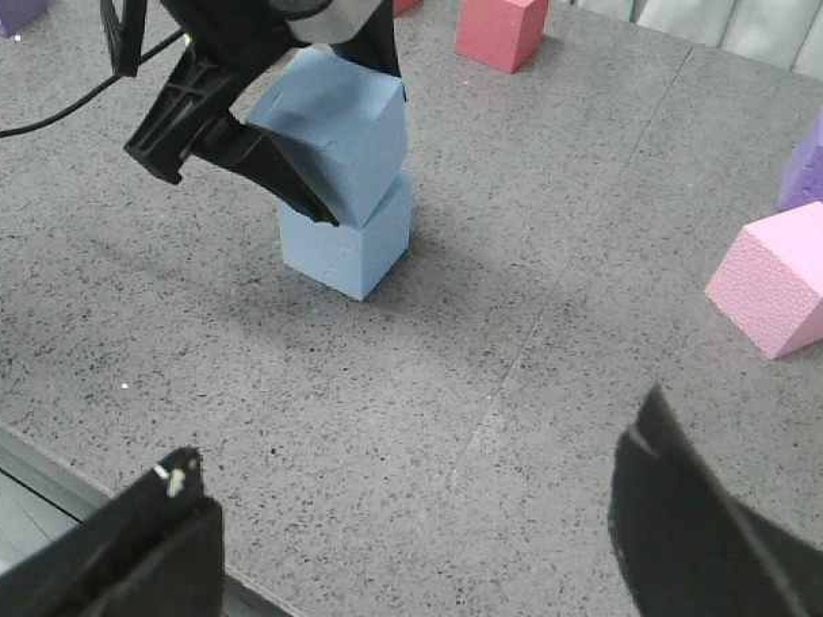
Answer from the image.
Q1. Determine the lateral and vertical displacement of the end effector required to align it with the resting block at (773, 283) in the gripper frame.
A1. 21.1 cm to the right, then 5.1 cm down

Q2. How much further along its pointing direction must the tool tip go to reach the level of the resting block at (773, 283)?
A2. Roughly 27.2 cm

